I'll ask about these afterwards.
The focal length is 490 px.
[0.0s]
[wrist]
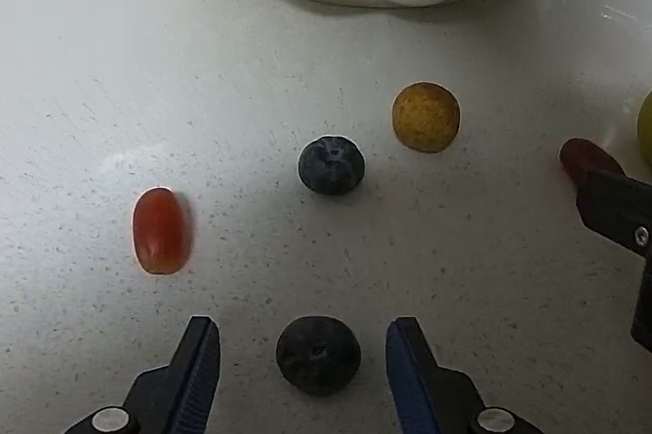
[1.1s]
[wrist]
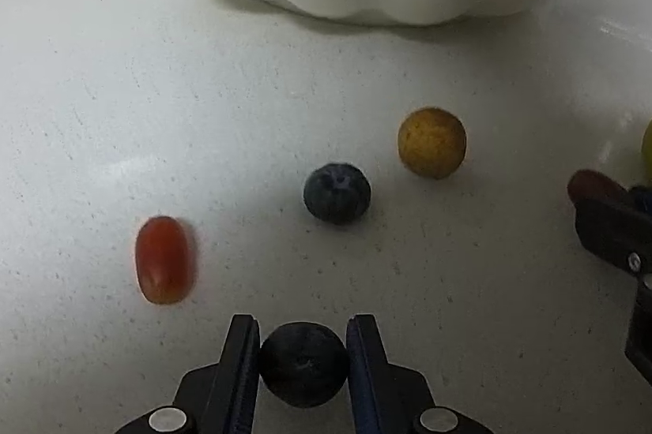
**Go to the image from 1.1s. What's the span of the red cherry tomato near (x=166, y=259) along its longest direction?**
about 29 millimetres

